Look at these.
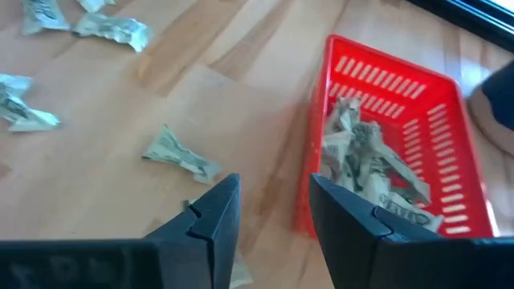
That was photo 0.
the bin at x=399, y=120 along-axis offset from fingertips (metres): 0.136
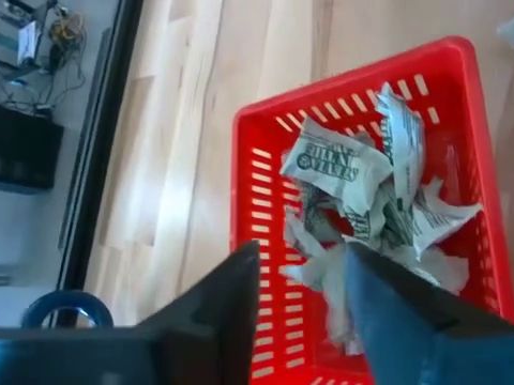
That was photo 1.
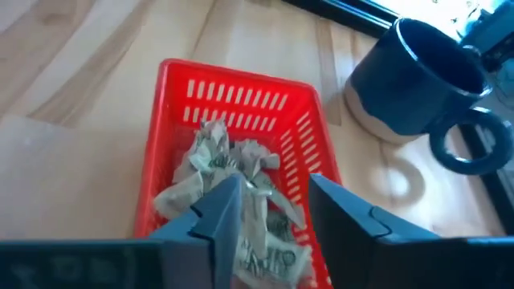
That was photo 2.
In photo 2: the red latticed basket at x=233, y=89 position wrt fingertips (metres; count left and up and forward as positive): (0.026, 0.025, 0.096)
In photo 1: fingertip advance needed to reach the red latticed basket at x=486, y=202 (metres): 0.009
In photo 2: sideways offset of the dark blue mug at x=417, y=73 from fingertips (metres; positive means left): -0.126
